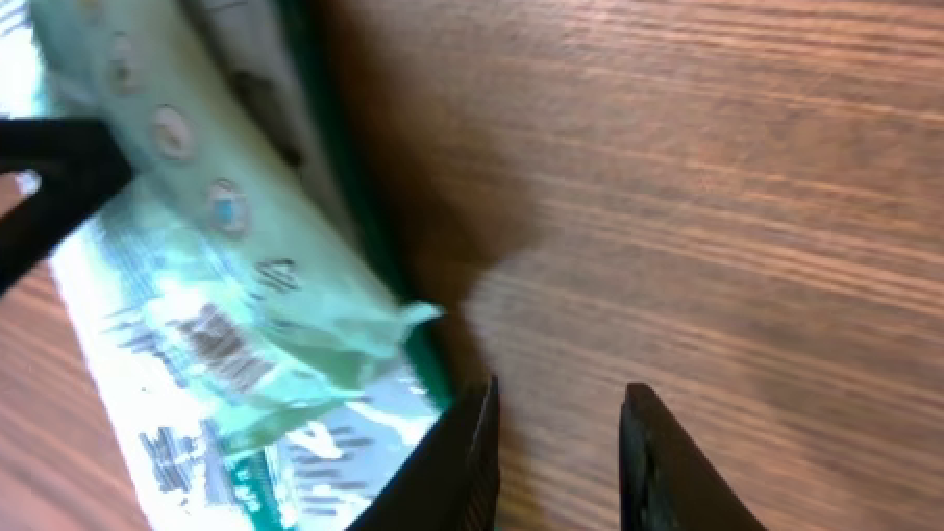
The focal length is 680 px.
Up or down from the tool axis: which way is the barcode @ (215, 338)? down
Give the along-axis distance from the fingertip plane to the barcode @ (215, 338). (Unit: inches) 2.4
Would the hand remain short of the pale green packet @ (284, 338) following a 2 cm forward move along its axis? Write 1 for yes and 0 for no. 1
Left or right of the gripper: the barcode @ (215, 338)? left
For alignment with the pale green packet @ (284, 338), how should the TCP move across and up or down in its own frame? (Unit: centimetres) left: 6.4, down: 3.1
